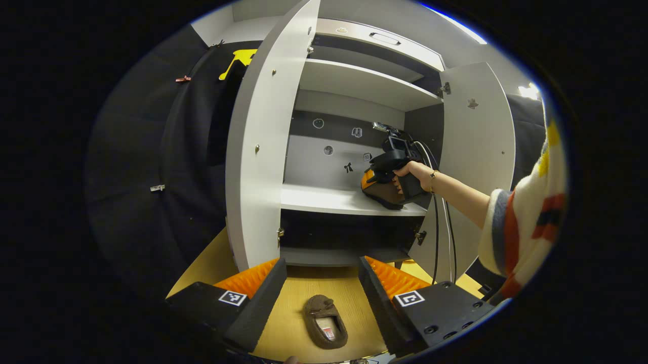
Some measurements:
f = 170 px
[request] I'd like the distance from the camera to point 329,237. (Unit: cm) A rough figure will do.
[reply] Point 329,237 sits about 58 centimeters away.
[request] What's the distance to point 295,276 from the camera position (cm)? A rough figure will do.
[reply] About 48 centimeters.
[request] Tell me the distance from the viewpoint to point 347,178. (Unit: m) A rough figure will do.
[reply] It's about 0.66 meters away.
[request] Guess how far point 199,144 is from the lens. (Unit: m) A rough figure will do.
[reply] 0.63 meters from the camera.
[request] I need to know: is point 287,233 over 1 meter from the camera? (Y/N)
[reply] N.
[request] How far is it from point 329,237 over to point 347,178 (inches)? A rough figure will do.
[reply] Looks like 11 inches.
